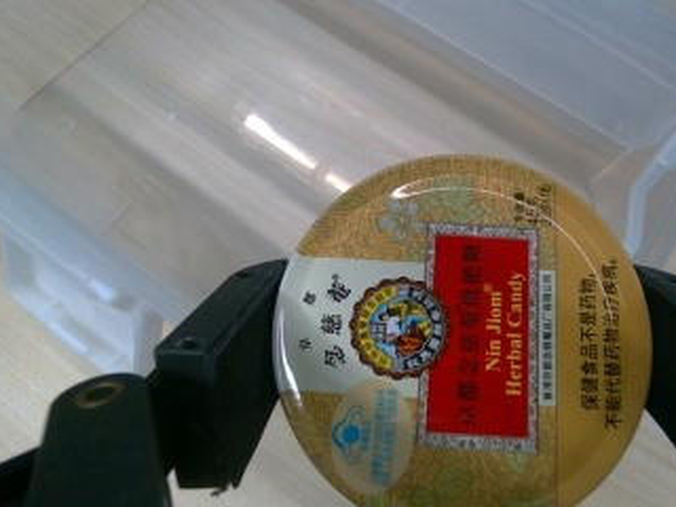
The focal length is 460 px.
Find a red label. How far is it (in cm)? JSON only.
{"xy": [478, 393], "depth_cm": 7.7}
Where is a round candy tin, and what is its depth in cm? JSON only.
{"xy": [461, 343], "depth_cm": 7.8}
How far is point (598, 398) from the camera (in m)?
0.08
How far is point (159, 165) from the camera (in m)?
0.26
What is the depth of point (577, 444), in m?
0.08
